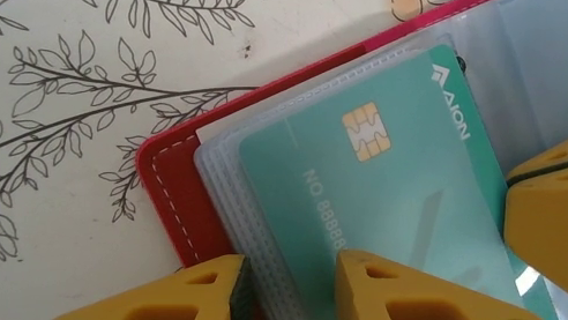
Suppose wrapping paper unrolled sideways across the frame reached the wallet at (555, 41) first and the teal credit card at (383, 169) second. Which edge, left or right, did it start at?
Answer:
right
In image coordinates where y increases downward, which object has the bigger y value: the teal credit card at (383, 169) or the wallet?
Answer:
the teal credit card
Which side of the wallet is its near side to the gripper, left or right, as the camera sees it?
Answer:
left
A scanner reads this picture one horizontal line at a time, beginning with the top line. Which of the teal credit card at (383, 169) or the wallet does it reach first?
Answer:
the wallet
